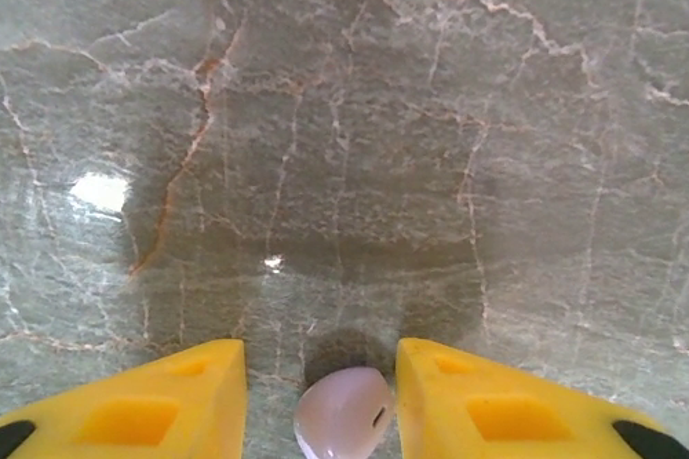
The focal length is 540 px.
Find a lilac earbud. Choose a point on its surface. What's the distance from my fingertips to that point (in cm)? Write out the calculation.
Where the fingertips would meet: pixel (323, 362), depth ~ 9.3 cm
Lilac earbud: pixel (345, 412), depth ~ 8.7 cm
Forward = object depth - fingertip depth = 8.7 - 9.3 = -0.6 cm
Right of the fingertips ~ 0.4 cm
Down from the fingertips ~ 0.6 cm
Distance = sqrt(forward**2 + right**2 + down**2) = sqrt((-0.6)**2 + 0.4**2 + 0.6**2) = 0.9 cm
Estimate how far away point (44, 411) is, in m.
0.07
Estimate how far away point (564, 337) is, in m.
0.09
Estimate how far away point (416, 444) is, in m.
0.08
